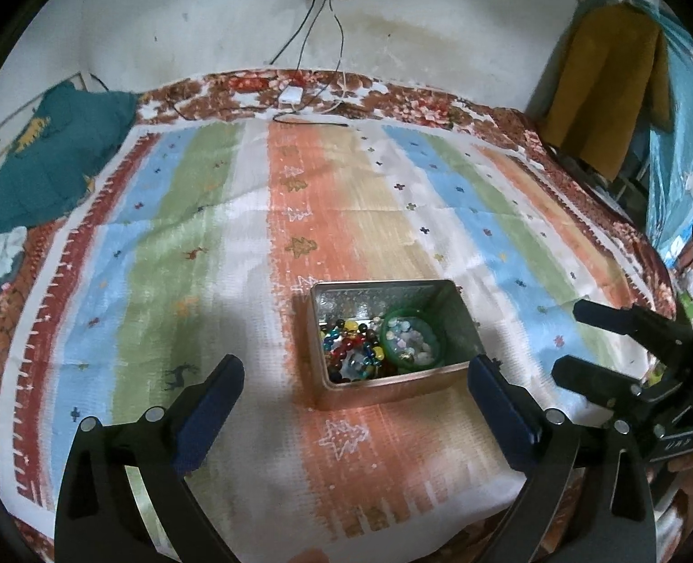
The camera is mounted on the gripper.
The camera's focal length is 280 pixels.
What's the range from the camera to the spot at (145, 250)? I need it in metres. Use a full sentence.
The spot at (145, 250) has a depth from the camera of 0.298 m.
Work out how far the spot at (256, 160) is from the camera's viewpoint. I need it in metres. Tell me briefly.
The depth of the spot at (256, 160) is 0.474 m.
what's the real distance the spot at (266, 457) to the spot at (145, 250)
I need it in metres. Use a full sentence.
The Euclidean distance from the spot at (266, 457) to the spot at (145, 250) measures 0.295 m.
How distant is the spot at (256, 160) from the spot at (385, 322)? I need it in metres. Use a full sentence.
The vector from the spot at (385, 322) to the spot at (256, 160) has a length of 0.396 m.
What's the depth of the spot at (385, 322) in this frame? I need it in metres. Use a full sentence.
In this image, the depth of the spot at (385, 322) is roughly 0.282 m.
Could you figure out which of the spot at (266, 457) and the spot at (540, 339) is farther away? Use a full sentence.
Between the spot at (540, 339) and the spot at (266, 457), the one that lies farther from the camera is the spot at (540, 339).
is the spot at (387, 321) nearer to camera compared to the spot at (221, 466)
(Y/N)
N.
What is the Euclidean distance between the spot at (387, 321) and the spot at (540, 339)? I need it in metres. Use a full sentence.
The straight-line distance between the spot at (387, 321) and the spot at (540, 339) is 0.226 m.
